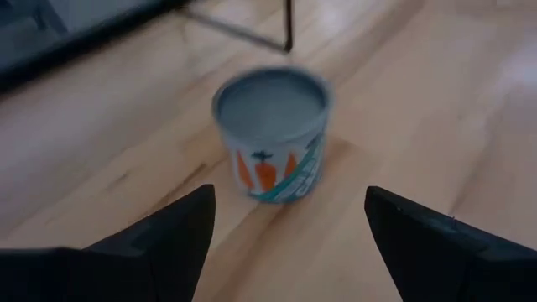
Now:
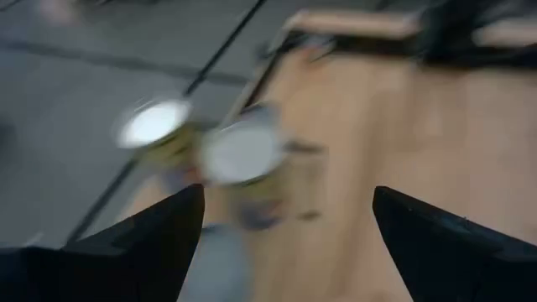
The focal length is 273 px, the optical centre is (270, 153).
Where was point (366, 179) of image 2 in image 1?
[381, 30]
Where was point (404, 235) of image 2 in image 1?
on the gripper
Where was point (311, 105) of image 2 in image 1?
out of view
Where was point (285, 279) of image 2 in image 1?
[200, 96]
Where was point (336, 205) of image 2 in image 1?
[322, 45]
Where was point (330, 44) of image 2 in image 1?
out of view
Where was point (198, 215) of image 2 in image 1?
on the gripper
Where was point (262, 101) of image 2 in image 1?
out of view
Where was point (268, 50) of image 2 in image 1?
out of view
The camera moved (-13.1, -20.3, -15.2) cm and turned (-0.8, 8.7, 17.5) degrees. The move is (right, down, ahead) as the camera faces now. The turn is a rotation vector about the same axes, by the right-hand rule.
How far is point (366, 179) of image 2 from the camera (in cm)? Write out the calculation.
Match in image 1: (381, 30)
Lens distortion: small
Without the rotation = (381, 30) rotated by (0.8, -8.7, -17.5) degrees = (296, 9)
Shift in y = 9 - 179 = -170 px
Pixels from centre = 9 - 153 = -144 px
Depth = (focal length · move down - pixels from centre · move ahead) / shift = (273 · (-20.3) - (-144) · (-15.2)) / (-170) = (-5541.9 - 2188.8) / (-170) = -7730.7 / (-170) = 45.5 cm
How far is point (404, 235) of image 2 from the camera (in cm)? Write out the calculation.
Match in image 1: it moves with the camera, so can't triangulate
Estimated depth ≈ 8.8 cm
